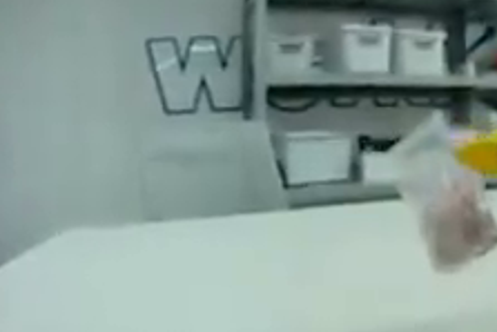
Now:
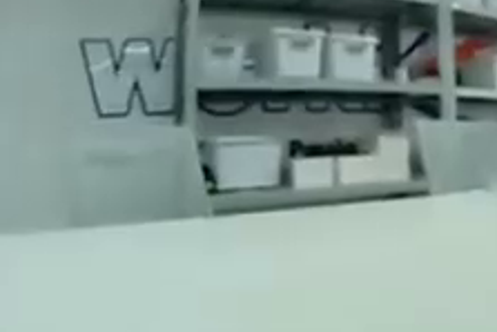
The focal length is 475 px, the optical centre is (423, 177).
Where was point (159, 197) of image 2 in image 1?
[228, 192]
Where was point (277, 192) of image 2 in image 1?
[348, 186]
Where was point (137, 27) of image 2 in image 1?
[202, 26]
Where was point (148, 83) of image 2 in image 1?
[215, 80]
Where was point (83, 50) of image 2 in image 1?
[149, 49]
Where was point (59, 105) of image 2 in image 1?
[125, 103]
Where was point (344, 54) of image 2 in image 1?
[412, 49]
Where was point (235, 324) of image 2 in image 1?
[336, 310]
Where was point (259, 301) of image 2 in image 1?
[356, 289]
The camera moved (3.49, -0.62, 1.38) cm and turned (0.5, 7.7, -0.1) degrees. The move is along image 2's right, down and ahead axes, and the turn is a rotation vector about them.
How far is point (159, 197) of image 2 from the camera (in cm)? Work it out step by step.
In image 1: (228, 192)
Lens distortion: too large to triangulate
Depth by eye ≈ 132.1 cm
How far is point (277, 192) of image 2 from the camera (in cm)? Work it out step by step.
In image 1: (348, 186)
Lens distortion: too large to triangulate
Depth by eye ≈ 250.1 cm
